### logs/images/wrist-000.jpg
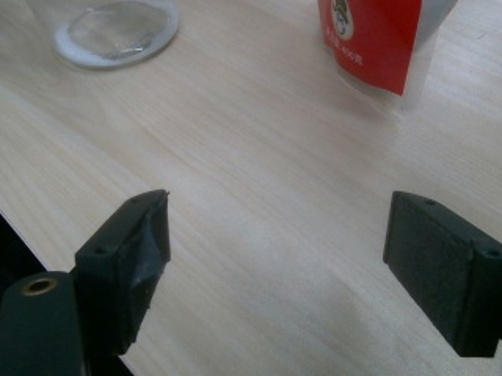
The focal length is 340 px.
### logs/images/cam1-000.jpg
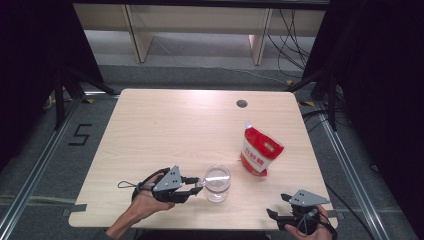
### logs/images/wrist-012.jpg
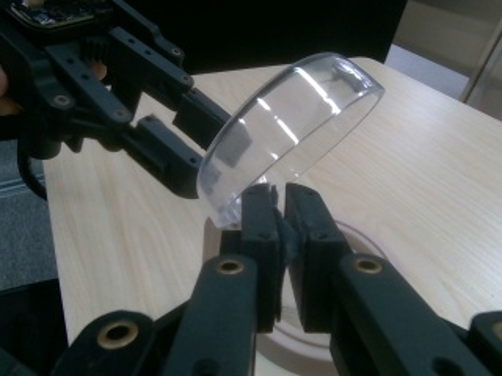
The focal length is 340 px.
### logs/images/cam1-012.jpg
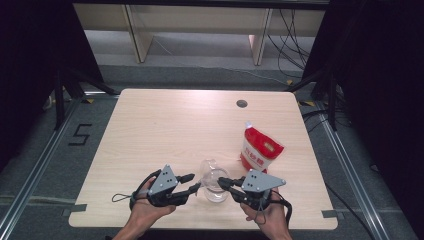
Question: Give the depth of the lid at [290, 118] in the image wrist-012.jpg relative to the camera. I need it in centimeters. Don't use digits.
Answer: ten centimetres

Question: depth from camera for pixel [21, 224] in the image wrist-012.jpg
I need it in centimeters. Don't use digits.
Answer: one hundred ten centimetres

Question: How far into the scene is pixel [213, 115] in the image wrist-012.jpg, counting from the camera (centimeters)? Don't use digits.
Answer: seventeen centimetres

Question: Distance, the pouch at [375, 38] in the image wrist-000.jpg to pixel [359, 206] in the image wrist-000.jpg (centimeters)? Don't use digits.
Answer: seven centimetres

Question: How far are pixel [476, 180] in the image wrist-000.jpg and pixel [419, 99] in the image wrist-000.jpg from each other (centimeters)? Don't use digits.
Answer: five centimetres

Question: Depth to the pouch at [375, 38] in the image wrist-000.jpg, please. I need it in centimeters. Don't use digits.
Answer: fifteen centimetres

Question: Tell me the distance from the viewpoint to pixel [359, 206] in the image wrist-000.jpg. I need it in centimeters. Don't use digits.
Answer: fourteen centimetres

